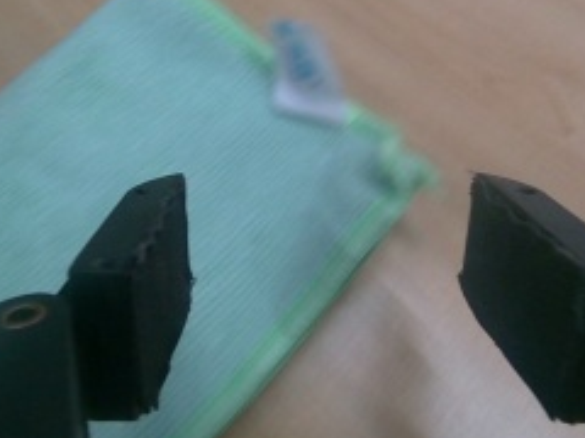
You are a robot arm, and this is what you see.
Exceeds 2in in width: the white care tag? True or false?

False

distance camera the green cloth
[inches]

7.0in

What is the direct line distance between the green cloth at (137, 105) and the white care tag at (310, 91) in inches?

2.3in

